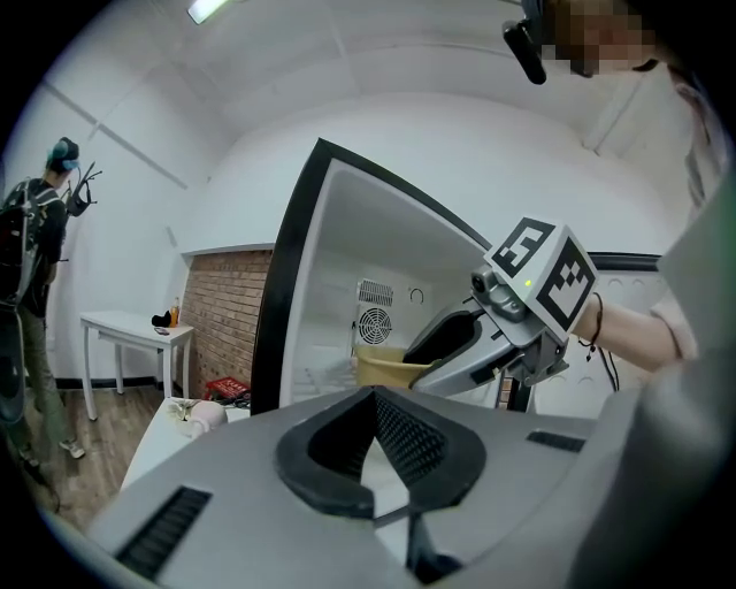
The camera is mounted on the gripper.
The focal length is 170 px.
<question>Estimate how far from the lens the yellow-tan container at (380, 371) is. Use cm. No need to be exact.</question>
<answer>16</answer>
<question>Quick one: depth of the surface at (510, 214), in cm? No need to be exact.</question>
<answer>64</answer>
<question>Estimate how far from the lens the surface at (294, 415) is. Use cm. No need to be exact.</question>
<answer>7</answer>
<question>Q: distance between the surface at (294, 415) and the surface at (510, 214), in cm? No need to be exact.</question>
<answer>100</answer>
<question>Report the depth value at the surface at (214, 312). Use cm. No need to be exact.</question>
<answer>107</answer>
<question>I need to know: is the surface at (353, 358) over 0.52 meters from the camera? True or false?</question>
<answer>false</answer>
